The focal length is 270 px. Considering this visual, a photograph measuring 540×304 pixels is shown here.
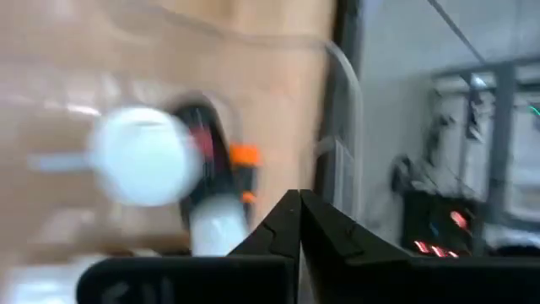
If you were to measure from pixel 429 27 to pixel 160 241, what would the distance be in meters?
2.64

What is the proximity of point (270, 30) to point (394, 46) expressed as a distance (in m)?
1.97

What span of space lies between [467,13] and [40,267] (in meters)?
3.49

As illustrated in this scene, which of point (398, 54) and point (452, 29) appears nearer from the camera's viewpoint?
point (398, 54)

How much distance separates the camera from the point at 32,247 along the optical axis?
0.15m

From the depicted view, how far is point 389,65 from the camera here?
73.49 inches

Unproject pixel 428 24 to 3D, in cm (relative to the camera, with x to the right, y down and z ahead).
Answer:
(126.1, -104.2, 217.1)

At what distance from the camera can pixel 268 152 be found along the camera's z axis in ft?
0.81

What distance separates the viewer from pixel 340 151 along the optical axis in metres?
0.28

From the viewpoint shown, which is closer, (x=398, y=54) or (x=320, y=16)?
(x=320, y=16)

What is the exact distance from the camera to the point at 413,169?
7.145ft

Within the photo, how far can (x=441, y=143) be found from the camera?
97.24 inches

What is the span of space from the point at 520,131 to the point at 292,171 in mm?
3001

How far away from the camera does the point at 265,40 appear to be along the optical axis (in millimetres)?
237

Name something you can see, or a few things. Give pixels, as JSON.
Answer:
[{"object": "white bottle cap", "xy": [143, 156]}]

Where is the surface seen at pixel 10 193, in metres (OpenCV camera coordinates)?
(-0.138, 0.021, 0.143)

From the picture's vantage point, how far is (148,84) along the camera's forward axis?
0.18 meters

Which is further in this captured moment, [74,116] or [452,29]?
[452,29]
